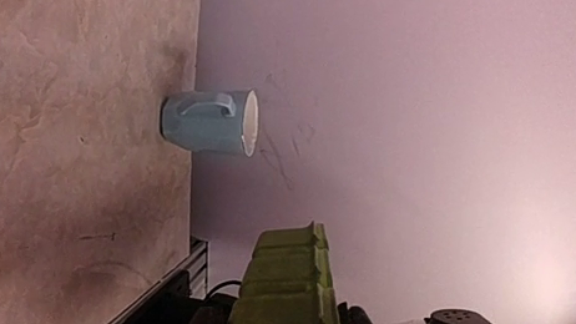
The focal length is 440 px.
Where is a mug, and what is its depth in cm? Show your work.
Pixel: (218, 122)
Edges: (210, 92), (210, 150)
Size in the image = 150 − 92 = 58 px
True size ≈ 7.1 cm
Distance from the camera = focal length × true size / size in the image = 440 × 7.1 / 58 = 53.9 cm
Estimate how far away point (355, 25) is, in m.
0.713
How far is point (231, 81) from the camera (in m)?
0.747
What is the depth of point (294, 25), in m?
0.730
